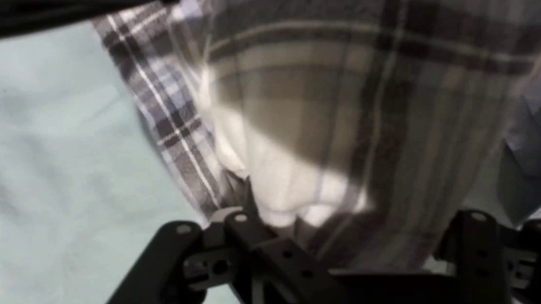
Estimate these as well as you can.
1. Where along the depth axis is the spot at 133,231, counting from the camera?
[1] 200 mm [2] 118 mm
1
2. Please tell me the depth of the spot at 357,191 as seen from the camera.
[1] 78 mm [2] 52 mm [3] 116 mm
3
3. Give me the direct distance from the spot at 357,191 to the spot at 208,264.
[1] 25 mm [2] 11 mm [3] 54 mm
3
